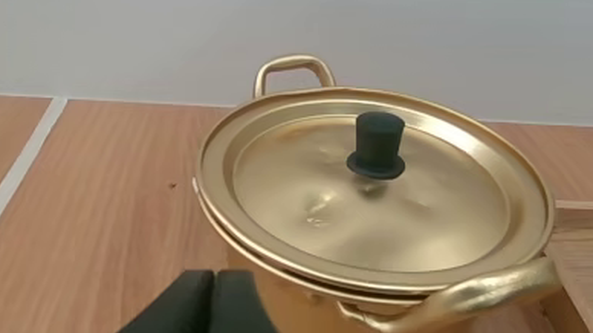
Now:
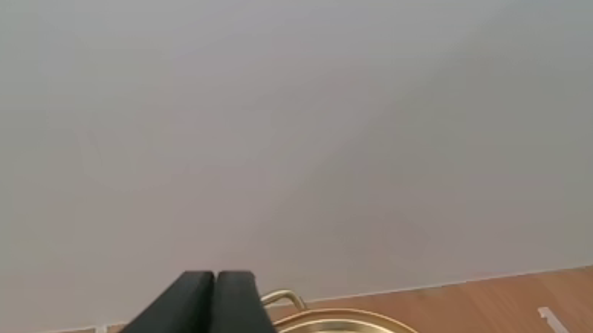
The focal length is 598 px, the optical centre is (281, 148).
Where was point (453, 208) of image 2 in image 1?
[537, 18]
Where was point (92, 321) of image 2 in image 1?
[47, 91]
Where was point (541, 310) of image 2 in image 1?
out of view
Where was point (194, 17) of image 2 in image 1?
out of view
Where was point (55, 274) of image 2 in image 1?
[8, 15]
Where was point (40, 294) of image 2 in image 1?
out of view
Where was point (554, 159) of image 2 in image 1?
out of view
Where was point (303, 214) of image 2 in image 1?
out of view
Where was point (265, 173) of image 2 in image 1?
out of view
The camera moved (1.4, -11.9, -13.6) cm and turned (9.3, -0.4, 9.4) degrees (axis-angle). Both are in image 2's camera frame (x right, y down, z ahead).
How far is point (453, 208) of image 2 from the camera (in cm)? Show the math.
In image 1: (537, 18)
Lens distortion: small
With the camera's turn undone = (537, 18) rotated by (-9.3, 0.4, -9.4) degrees = (519, 77)
Shift in y = 77 - 208 = -131 px
Pixels from centre = 77 - 148 = -71 px
Depth = (focal length × move down - pixels from centre × move ahead) / shift = (598 × (-11.9) - (-71) × (-13.6)) / (-131) = (-7116.2 - 965.6) / (-131) = -8081.8 / (-131) = 61.7 cm
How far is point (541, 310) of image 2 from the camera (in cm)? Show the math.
In image 1: out of view, so can't triangulate
Depth ≈ 58.9 cm
